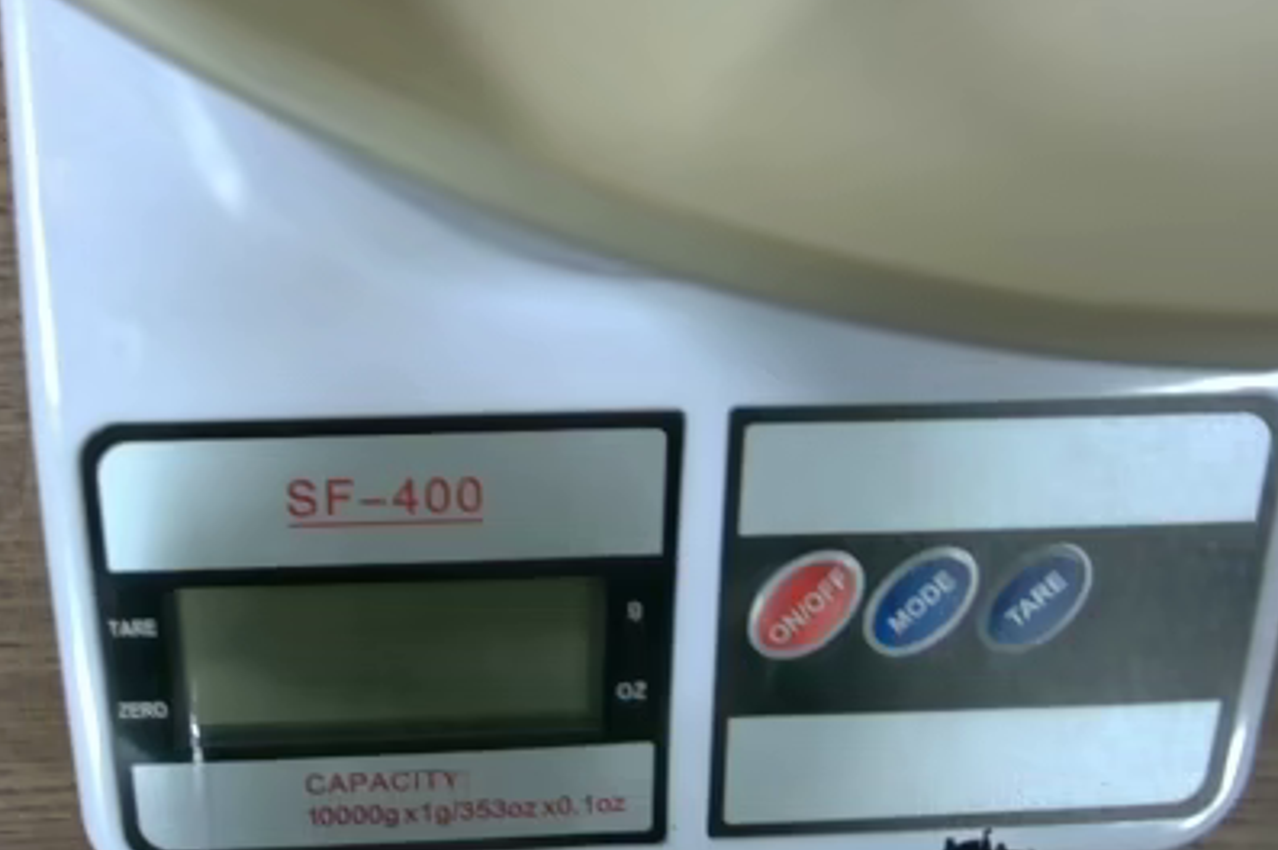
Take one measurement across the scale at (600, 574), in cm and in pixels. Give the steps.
Real size ≈ 15.8 cm
Edge pixels: (32, 417), (1238, 789)
Apparent size = √((1238 − 32)² + (789 − 417)²) = 1262 px
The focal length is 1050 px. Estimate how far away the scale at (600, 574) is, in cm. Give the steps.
Depth = focal length × real size / apparent size = 1050 × 15.8 / 1262 = 13.1 cm
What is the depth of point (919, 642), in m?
0.13
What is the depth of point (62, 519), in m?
0.12
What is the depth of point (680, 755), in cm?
13.1
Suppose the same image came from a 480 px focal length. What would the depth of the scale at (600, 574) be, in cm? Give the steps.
Depth = focal length × real size / apparent size = 480 × 15.8 / 1262 = 6.0 cm
